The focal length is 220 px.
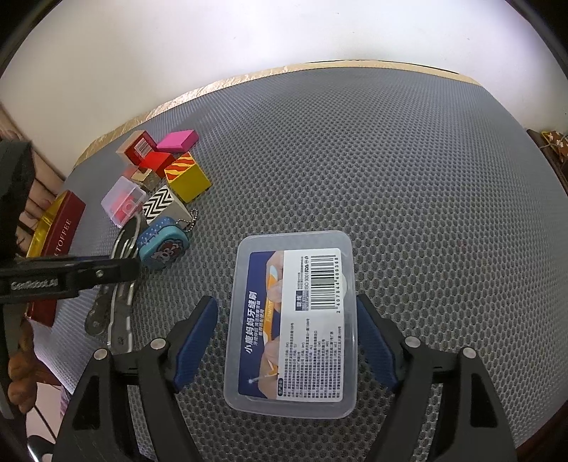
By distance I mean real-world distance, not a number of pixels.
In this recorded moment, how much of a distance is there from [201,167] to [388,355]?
0.25 meters

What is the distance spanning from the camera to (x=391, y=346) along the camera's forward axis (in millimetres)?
69

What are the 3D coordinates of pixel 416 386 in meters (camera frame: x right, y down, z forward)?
(0.044, 0.045, 0.047)

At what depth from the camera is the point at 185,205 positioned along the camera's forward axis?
0.21m

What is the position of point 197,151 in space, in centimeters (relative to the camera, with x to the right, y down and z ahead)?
(-10.6, -12.4, 25.6)

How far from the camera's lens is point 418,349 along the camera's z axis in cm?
6.2

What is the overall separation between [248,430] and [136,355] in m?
0.10

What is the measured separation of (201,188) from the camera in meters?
0.21

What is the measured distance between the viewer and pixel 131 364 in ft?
0.19

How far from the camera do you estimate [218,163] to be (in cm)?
22.9

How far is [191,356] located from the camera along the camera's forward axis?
75 millimetres

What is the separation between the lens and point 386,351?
0.07 meters

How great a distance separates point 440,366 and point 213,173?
9.71 inches

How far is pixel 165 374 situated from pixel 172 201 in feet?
0.52

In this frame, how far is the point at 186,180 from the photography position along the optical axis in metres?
0.20

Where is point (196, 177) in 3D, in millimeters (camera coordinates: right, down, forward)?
(-82, -68, 203)

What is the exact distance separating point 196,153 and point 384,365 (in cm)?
29.4
